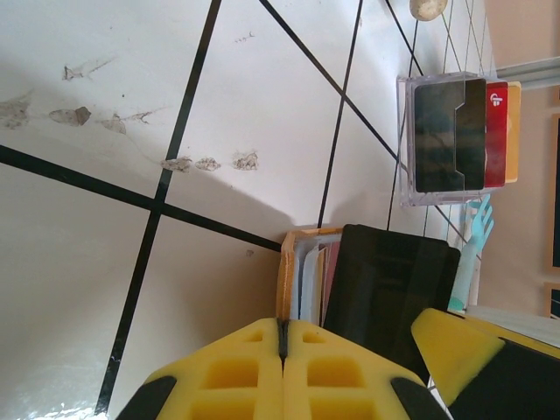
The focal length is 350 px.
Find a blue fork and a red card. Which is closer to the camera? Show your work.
Blue fork: pixel (483, 222), depth: about 49.3 cm
Red card: pixel (496, 91), depth: about 29.7 cm
Depths: 29.7 < 49.3
Closer to the camera: red card
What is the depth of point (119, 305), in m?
0.104
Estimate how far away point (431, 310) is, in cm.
16.4
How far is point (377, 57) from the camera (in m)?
0.245
